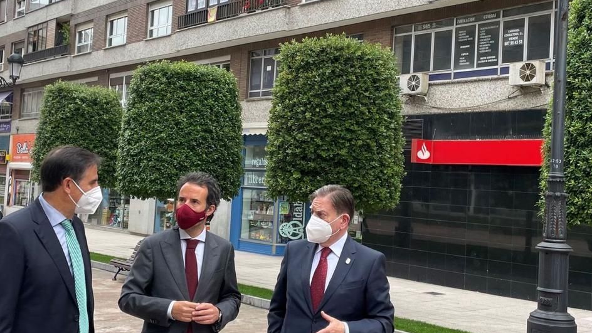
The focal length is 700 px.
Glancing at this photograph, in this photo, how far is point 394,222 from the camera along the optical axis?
56.4 feet

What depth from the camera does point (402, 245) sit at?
55.9 feet

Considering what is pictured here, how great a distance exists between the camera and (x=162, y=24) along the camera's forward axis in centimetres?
2559

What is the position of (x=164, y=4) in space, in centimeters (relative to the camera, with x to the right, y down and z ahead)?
(-483, -594, 2554)

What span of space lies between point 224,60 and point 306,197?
1140 cm

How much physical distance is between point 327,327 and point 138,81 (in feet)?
46.3

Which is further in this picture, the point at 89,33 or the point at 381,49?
the point at 89,33

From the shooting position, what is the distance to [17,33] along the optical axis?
115 feet

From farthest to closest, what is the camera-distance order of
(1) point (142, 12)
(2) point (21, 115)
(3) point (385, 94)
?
1. (2) point (21, 115)
2. (1) point (142, 12)
3. (3) point (385, 94)

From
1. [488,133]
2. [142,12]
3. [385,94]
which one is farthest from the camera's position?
[142,12]

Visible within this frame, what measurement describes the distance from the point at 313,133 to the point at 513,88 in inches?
195

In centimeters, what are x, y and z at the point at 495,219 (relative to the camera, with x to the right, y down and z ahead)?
(426, 113, 1511)

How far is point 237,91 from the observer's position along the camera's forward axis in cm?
1767

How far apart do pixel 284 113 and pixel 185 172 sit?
4339 millimetres

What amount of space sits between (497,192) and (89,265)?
12.6 m

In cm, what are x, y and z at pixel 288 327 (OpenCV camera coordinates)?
(-4, 91, 400)

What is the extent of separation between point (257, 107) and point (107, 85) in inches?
379

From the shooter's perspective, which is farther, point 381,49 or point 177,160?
point 177,160

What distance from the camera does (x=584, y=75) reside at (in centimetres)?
849

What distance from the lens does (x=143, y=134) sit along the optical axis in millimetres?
16543

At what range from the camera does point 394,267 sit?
678 inches

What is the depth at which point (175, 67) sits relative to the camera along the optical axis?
55.0 feet

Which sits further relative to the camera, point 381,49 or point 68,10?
point 68,10
